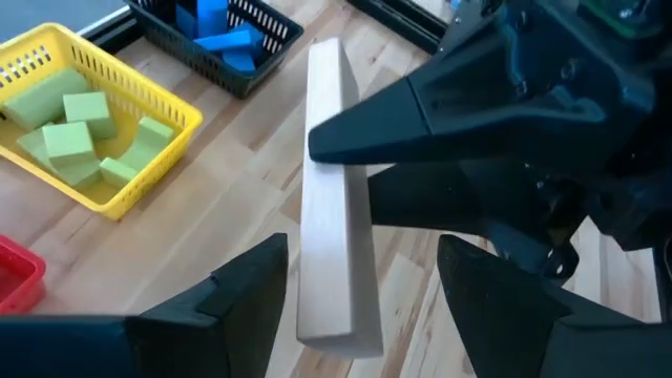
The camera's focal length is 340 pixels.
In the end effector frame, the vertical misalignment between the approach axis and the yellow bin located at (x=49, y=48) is seventy-two millimetres up.
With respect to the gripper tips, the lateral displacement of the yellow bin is two hundred sixty millimetres left.
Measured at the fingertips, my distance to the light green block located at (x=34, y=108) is three hundred twenty-three millimetres.
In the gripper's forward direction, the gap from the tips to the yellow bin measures two hundred seventeen millimetres.
